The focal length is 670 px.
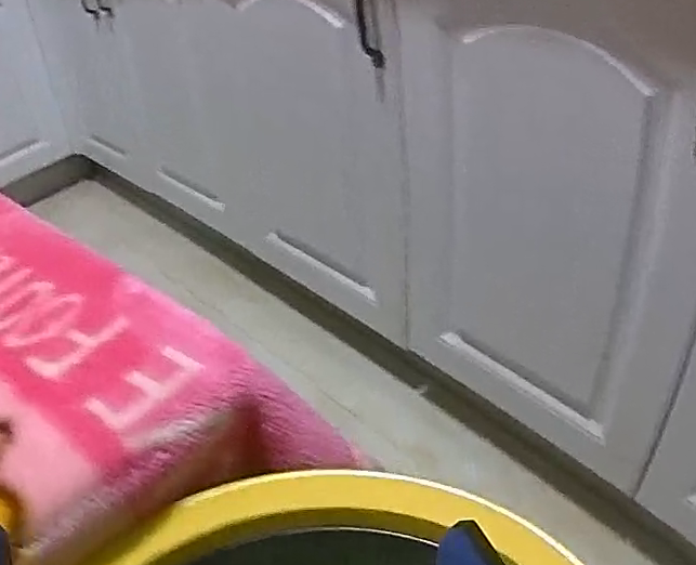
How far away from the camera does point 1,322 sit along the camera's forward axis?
33.7 centimetres

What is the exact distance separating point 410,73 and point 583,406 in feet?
1.40

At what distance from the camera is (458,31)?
0.64 meters

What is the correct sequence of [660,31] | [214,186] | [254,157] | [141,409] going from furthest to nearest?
[214,186] → [254,157] → [660,31] → [141,409]

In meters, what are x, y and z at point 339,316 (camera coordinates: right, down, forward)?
(-0.015, 0.060, 1.182)

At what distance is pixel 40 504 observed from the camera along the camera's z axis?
23.9 cm

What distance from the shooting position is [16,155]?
159.5 centimetres

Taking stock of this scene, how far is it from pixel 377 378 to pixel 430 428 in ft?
0.45

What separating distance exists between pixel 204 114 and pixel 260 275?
34.6 centimetres

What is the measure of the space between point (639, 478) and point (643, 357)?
0.558ft

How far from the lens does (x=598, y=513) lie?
2.647 feet

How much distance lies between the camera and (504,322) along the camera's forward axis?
0.80 meters

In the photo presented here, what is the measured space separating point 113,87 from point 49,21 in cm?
31.8

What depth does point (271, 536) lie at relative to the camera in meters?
0.29

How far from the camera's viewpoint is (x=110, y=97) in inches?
54.40

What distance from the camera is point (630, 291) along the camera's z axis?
62.8cm

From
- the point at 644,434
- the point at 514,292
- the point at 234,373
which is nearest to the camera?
the point at 234,373

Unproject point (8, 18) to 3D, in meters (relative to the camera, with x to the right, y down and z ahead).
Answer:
(-0.818, -0.696, 1.429)

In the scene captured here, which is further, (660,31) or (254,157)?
(254,157)

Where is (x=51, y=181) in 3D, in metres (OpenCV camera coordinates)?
(-0.811, -0.299, 1.708)

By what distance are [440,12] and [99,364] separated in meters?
0.52

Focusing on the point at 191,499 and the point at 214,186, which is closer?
the point at 191,499
